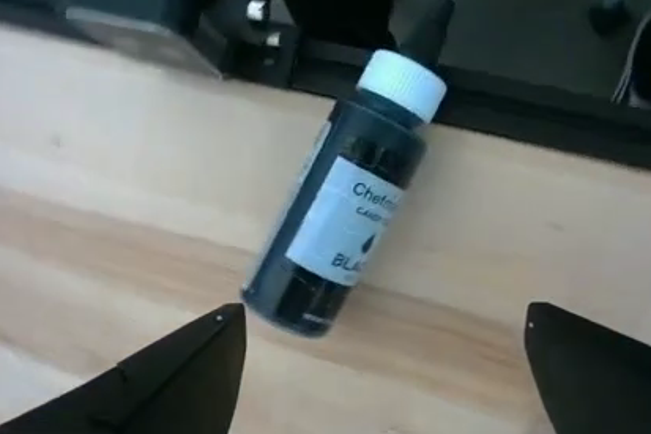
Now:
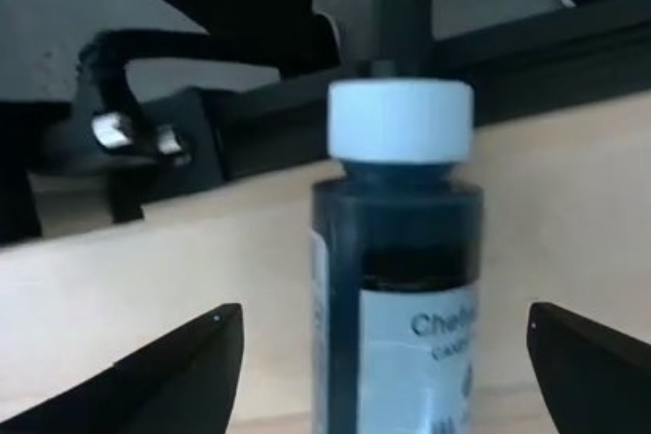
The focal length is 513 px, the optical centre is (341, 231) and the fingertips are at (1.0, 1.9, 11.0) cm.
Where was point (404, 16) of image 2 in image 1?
[429, 37]
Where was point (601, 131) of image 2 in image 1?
[504, 157]
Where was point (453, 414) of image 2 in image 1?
[351, 257]
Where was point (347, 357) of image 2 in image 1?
[310, 191]
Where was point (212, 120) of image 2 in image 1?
[297, 48]
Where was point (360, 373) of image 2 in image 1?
[313, 203]
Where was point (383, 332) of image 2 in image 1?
[337, 184]
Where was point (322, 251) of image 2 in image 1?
[327, 129]
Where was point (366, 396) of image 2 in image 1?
[310, 218]
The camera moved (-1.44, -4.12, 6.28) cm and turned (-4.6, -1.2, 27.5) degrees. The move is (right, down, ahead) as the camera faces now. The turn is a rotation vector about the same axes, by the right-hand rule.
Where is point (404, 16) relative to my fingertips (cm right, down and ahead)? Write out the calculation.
Same point in image 1: (429, 37)
Lens distortion: small
Without the rotation = (429, 37) rotated by (4.6, 1.2, -27.5) degrees = (330, -33)
Parallax in x = 330 - 404 = -74 px
Pixels from centre = 330 - 341 = -11 px
Depth = (focal length * move right - pixels from centre * move ahead) / parallax = (513 * (-1.44) - (-11) * 6.28) / (-74) = (-738.72 - (-69.08)) / (-74) = -669.64 / (-74) = 9.0 cm
Right of the camera = (x - centre x) * depth / focal length = (404 - 341) * 9.0 / 513 = 1.1 cm
Down from the camera = (y - centre y) * depth / focal length = (16 - 231) * 9.0 / 513 = -3.8 cm
From the fingertips = (right, down, depth) - fingertips = (1.1, -3.8, 9.0) - (1.0, 1.9, 11.0) = (0.1, -5.7, -2.0) cm
Would the fingertips close on that exact spot? no
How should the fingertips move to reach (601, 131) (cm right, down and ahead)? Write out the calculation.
Same point in image 1: (504, 157)
Lens distortion: small
Without the rotation = (504, 157) rotated by (4.6, 1.2, -27.5) degrees = (455, 44)
Parallax in x = 455 - 601 = -146 px
Pixels from centre = 455 - 341 = 114 px
Depth = (focal length * move right - pixels from centre * move ahead) / parallax = (513 * (-1.44) - 114 * 6.28) / (-146) = (-738.72 - 715.92) / (-146) = -1454.64 / (-146) = 10.0 cm
Right of the camera = (x - centre x) * depth / focal length = (601 - 341) * 10.0 / 513 = 5.1 cm
Down from the camera = (y - centre y) * depth / focal length = (131 - 231) * 10.0 / 513 = -1.9 cm
From the fingertips = (right, down, depth) - fingertips = (5.1, -1.9, 10.0) - (1.0, 1.9, 11.0) = (4.1, -3.8, -1.0) cm
Would the fingertips close on that exact spot? no
